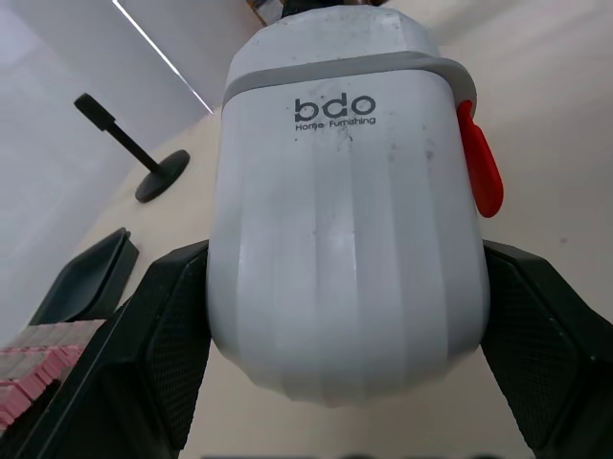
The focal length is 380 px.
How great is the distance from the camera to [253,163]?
84mm

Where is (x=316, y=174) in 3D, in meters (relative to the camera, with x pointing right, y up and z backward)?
(0.002, 0.011, -0.079)

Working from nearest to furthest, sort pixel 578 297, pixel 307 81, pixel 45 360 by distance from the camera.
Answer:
pixel 578 297, pixel 307 81, pixel 45 360

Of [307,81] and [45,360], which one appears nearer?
[307,81]

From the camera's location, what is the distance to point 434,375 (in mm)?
71

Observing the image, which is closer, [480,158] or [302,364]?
[302,364]

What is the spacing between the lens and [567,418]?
0.199ft

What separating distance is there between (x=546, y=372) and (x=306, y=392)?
0.139ft

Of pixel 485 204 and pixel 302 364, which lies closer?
pixel 302 364

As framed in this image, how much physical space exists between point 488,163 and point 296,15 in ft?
0.220

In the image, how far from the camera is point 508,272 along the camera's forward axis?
0.076m

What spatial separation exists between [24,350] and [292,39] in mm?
319

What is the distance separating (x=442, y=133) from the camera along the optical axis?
0.084 m

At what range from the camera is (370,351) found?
6.8 centimetres

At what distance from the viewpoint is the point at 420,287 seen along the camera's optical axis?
6.9 cm

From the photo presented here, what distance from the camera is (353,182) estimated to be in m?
0.076

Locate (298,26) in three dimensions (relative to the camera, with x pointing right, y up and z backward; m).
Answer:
(-0.003, 0.055, -0.101)

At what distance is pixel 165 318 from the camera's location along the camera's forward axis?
64 millimetres

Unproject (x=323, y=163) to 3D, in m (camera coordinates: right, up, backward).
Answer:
(0.003, 0.014, -0.080)

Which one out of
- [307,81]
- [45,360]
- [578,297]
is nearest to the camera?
[578,297]

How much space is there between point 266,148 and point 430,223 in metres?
0.039

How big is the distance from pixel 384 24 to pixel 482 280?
0.070m

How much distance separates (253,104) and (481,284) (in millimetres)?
66
